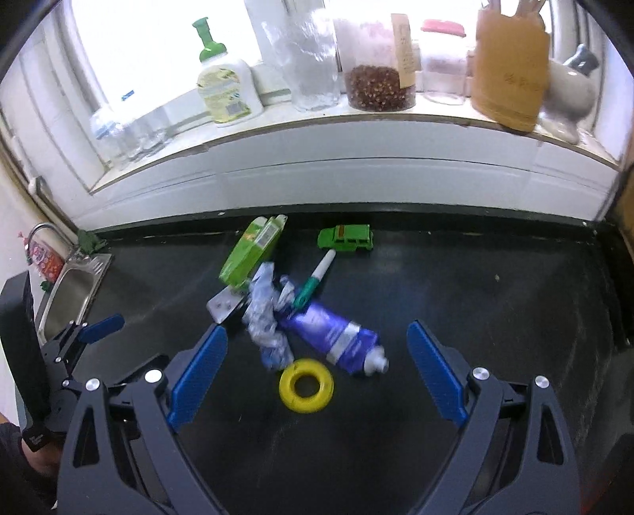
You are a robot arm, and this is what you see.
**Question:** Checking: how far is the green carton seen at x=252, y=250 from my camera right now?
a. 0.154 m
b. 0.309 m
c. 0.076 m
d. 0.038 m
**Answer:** b. 0.309 m

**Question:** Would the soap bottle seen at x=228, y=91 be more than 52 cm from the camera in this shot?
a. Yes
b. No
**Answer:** b. No

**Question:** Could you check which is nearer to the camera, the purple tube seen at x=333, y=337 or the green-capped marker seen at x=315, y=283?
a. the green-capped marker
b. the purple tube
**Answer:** b. the purple tube

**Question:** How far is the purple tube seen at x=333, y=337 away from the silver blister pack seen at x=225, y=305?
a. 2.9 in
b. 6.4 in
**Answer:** b. 6.4 in

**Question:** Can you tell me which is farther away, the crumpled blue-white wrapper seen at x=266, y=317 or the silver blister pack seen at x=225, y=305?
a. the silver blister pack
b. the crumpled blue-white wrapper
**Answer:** a. the silver blister pack

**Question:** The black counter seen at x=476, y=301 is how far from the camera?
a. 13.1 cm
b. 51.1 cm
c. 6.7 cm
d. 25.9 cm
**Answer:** d. 25.9 cm

